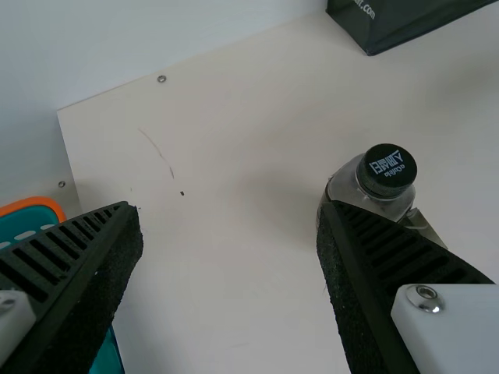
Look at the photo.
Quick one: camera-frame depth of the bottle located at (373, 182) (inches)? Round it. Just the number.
9
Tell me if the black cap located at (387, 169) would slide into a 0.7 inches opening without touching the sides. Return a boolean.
False
